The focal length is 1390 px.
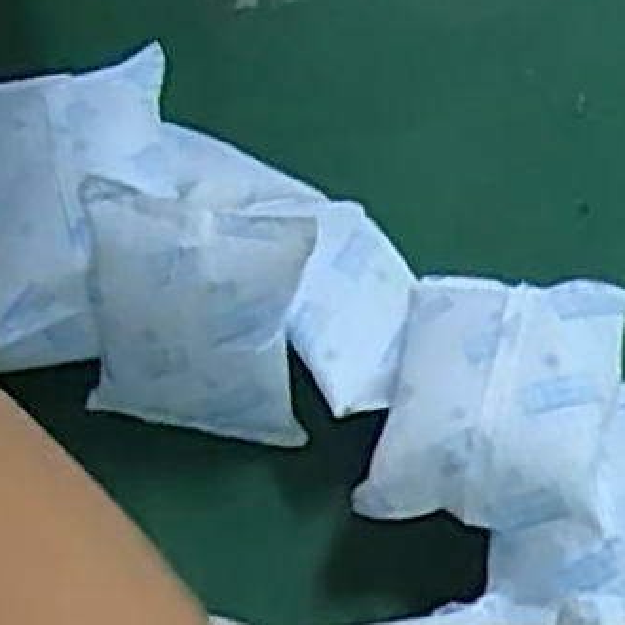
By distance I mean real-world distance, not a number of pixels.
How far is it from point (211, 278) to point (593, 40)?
820 millimetres

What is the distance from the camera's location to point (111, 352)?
28.58 inches

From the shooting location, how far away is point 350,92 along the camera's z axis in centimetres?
89.6

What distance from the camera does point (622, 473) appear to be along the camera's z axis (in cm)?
68.1

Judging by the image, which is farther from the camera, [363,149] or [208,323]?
[363,149]

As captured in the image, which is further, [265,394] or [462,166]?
[462,166]

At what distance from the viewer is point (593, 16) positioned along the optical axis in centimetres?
135.8

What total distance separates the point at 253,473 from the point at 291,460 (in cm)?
2.3

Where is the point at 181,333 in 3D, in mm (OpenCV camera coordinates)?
(-66, 10, 700)

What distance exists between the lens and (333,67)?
905 millimetres

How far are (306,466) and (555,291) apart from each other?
161 millimetres

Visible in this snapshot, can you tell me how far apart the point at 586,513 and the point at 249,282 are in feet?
0.642

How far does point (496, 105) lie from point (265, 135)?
0.149 m

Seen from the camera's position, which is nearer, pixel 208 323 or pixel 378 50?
pixel 208 323

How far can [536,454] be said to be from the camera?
661 mm

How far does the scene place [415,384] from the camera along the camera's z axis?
0.707 meters

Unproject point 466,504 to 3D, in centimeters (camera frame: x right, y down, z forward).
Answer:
(7.3, 9.1, 66.6)

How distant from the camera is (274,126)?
900 millimetres

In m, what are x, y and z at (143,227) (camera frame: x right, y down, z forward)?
(-0.084, -0.043, 0.693)

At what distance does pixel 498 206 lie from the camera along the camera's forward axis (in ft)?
2.874

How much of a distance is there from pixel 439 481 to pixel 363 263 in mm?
151
